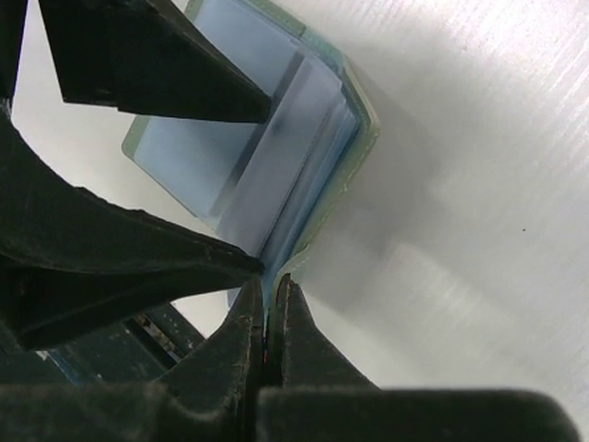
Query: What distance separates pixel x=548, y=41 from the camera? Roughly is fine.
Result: 7 in
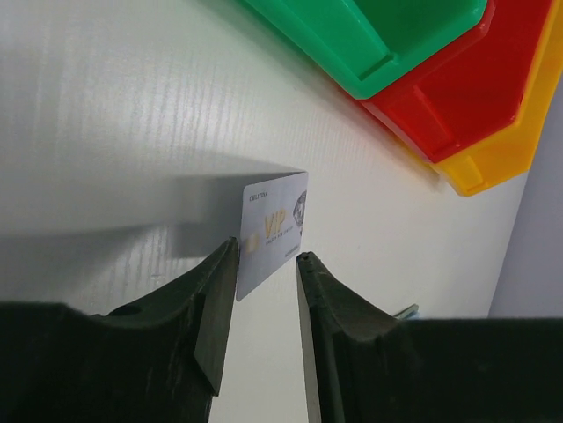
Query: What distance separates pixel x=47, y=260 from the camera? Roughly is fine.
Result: 5 in
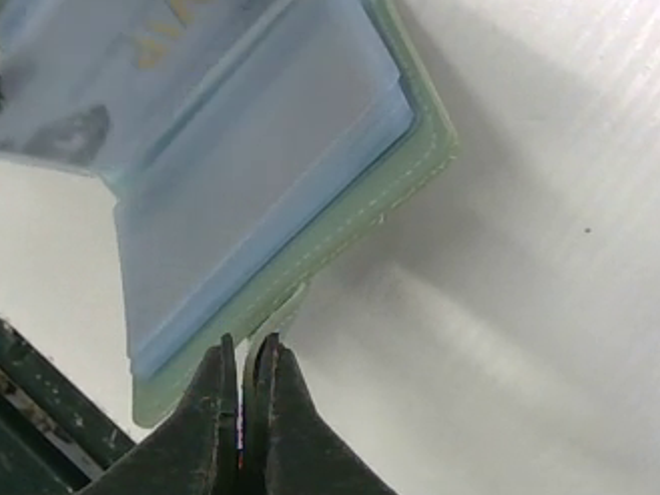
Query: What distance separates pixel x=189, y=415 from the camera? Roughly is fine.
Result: 4 in
